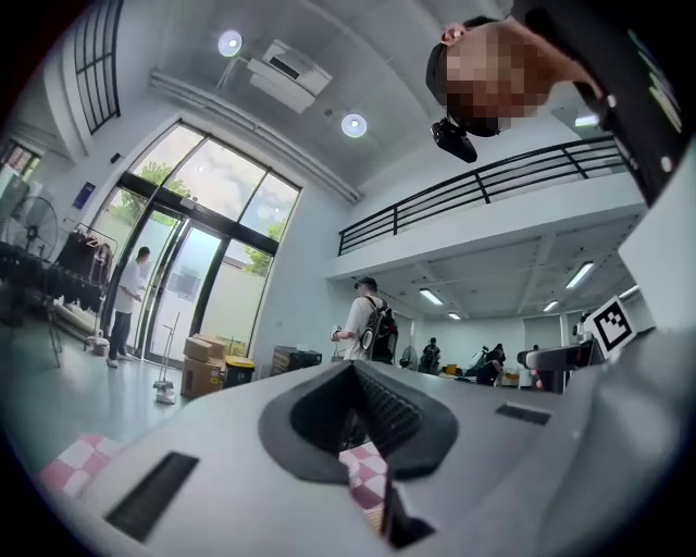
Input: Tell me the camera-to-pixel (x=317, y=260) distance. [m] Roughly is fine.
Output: Approximately 3.5 meters.
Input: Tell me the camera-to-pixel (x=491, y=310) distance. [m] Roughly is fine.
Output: Approximately 4.3 meters.
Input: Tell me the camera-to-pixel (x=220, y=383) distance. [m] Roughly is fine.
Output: Approximately 1.5 meters.
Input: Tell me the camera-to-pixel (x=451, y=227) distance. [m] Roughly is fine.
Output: Approximately 1.8 meters.
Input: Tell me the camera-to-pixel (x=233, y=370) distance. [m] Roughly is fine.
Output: Approximately 1.7 meters.
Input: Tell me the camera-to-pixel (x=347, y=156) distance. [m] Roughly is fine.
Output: Approximately 4.0 meters.
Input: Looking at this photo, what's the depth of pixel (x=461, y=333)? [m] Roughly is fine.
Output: Approximately 5.1 meters.
